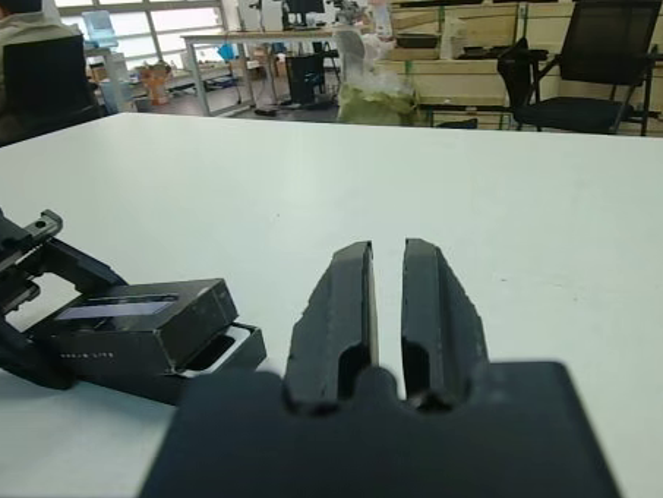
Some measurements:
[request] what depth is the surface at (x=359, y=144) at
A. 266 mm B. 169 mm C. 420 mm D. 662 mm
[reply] D
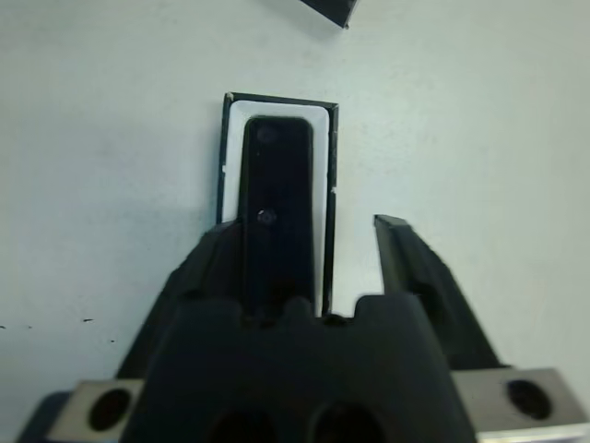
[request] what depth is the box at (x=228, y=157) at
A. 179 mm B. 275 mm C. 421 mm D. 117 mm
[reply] D
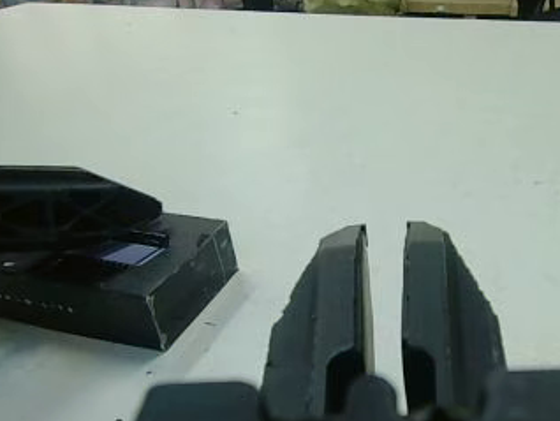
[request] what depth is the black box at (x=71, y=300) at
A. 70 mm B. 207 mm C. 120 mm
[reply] B
